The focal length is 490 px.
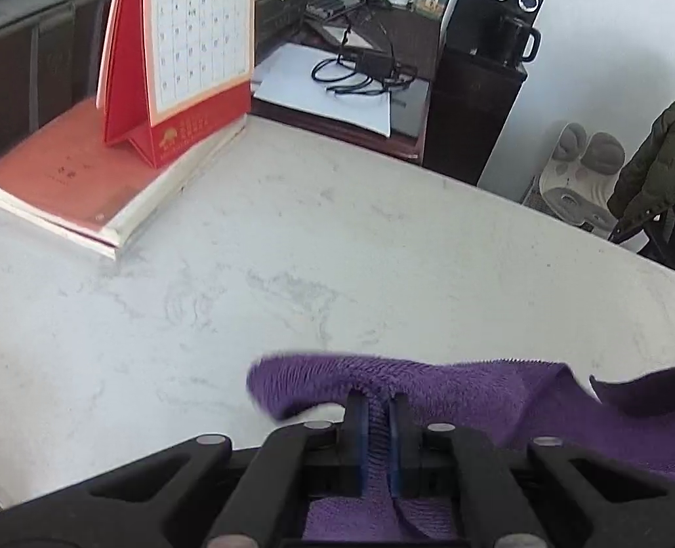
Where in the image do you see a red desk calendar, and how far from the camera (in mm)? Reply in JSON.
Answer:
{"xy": [189, 30], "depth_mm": 389}

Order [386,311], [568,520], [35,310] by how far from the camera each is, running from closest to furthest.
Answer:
[568,520]
[35,310]
[386,311]

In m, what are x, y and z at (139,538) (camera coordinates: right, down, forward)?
(-0.028, 0.035, 0.056)

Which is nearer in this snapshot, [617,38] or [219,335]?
[219,335]

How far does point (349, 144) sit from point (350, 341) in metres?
0.313

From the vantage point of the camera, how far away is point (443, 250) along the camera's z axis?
0.482 m

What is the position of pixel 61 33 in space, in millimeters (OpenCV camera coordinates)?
(-285, -244, 396)

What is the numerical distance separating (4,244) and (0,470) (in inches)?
8.28

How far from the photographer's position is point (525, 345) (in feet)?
1.342

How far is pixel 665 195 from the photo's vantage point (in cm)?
112.8

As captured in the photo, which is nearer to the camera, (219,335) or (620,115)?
(219,335)

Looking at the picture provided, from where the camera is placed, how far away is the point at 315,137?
23.24 inches

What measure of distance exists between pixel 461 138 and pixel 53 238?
1.585 m

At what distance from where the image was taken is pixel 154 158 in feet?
1.369

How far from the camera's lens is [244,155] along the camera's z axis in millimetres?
530

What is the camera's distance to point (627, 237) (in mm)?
1250

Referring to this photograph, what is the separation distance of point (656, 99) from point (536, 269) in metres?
1.741

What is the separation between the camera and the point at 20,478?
9.12 inches

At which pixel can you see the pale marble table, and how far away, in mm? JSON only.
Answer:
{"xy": [301, 246], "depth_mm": 440}
